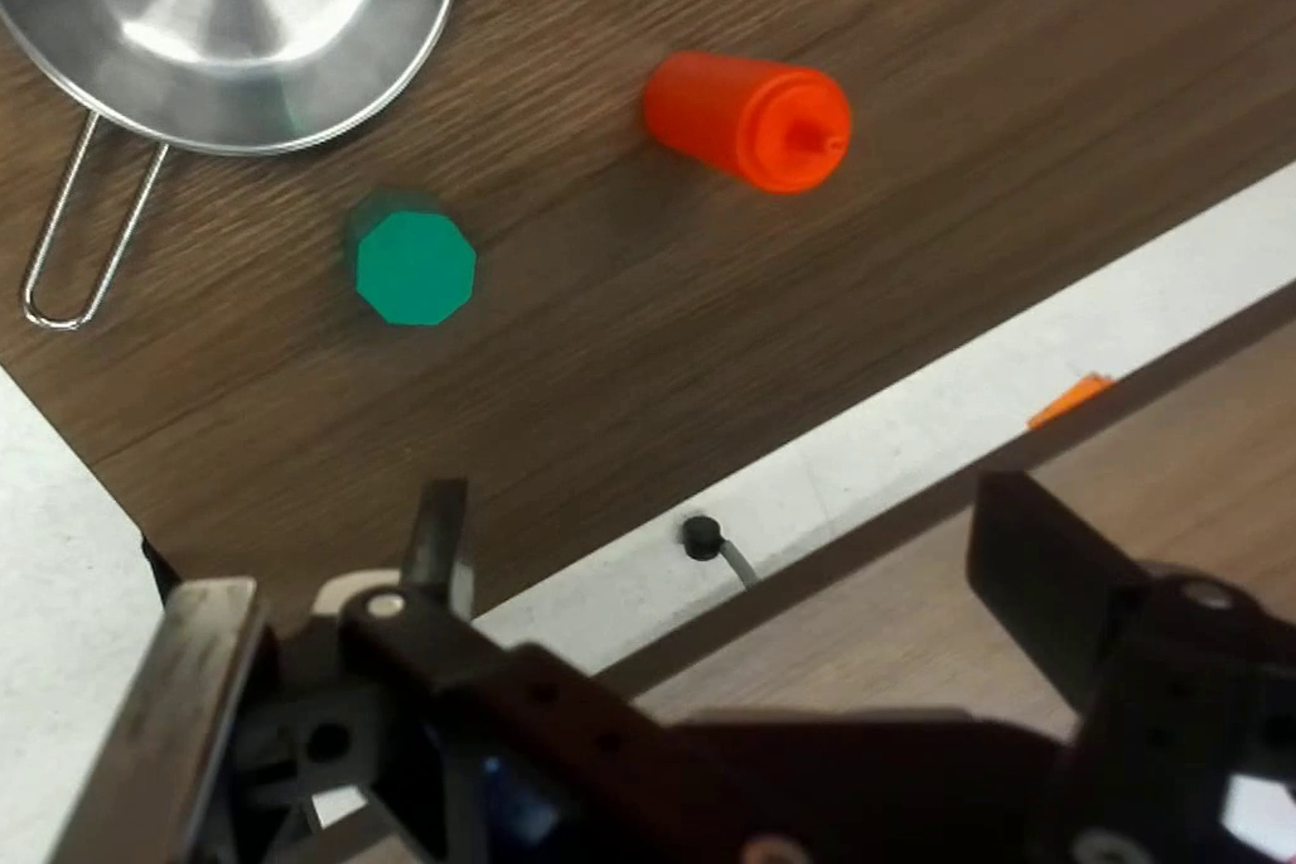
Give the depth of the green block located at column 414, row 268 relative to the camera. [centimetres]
That's 28.5 centimetres.
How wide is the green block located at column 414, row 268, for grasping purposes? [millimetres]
The green block located at column 414, row 268: about 48 millimetres.
